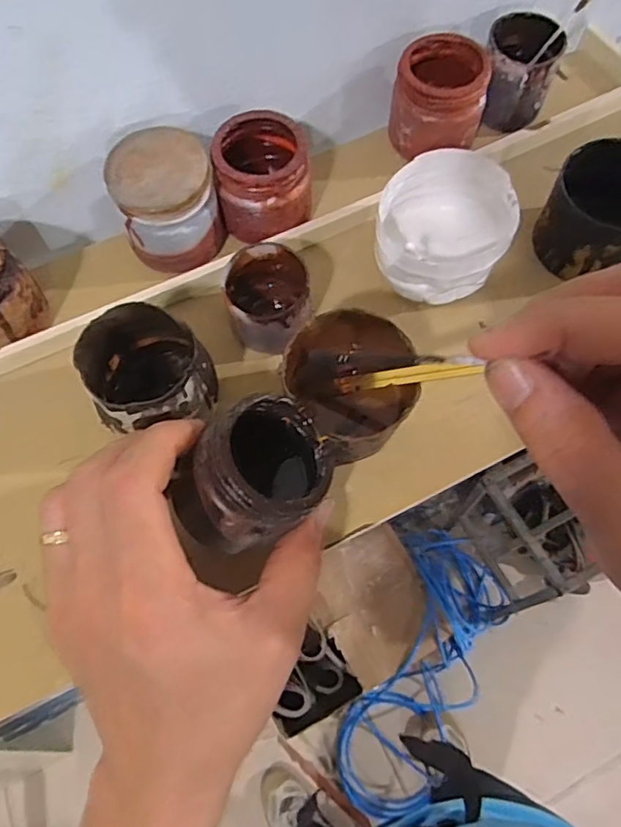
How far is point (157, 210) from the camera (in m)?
0.307
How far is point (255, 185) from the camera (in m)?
0.316
